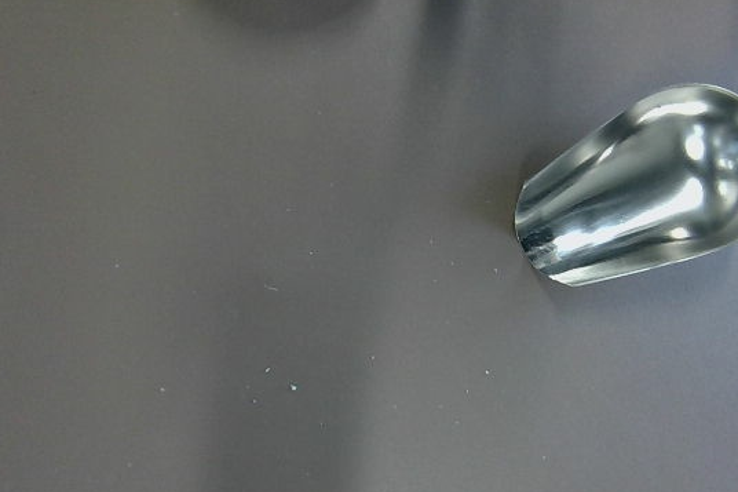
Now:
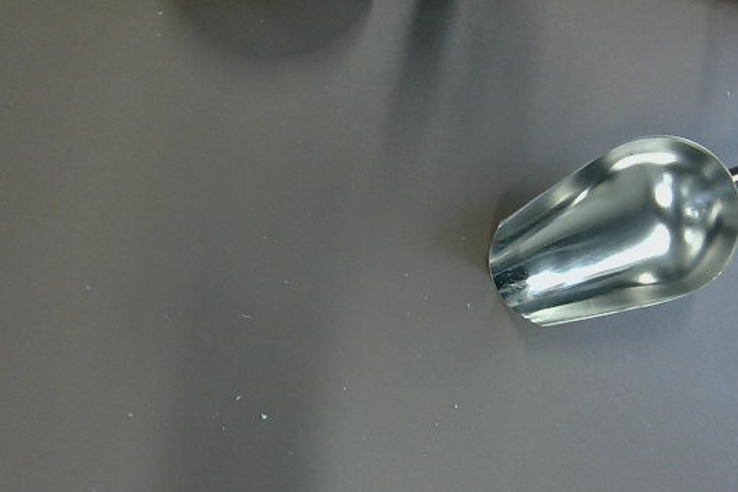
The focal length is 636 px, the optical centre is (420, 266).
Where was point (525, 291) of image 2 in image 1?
[553, 252]
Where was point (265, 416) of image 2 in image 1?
[294, 388]
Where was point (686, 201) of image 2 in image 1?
[719, 152]
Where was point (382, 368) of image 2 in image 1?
[410, 336]
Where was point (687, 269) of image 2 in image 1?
[722, 222]
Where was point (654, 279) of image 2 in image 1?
[688, 233]
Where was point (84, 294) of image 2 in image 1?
[115, 271]
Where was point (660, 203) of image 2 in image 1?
[691, 155]
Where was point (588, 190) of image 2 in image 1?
[614, 146]
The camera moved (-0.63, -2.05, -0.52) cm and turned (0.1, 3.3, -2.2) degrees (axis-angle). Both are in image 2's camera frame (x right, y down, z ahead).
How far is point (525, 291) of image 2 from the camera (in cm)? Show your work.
Match in image 1: (553, 252)
Lens distortion: small
Corrected for the turn = (553, 252) rotated by (-0.1, -3.3, 2.2) degrees = (516, 258)
Disparity in y = 258 − 291 = -33 px
Pixels from centre = 258 − 266 = -8 px
Depth = (focal length × move down − pixels from centre × move ahead) ÷ disparity = (636 × (-2.05) − (-8) × (-0.52)) ÷ (-33) = (-1303.8 − 4.16) ÷ (-33) = -1307.96 ÷ (-33) = 39.6 cm
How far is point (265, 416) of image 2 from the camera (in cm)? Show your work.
Match in image 1: (294, 388)
Lens distortion: small
Corrected for the turn = (294, 388) rotated by (-0.1, -3.3, 2.2) degrees = (251, 385)
Disparity in y = 385 − 416 = -31 px
Pixels from centre = 385 − 266 = 119 px
Depth = (focal length × move down − pixels from centre × move ahead) ÷ disparity = (636 × (-2.05) − 119 × (-0.52)) ÷ (-31) = (-1303.8 − (-61.88)) ÷ (-31) = -1241.92 ÷ (-31) = 40.1 cm
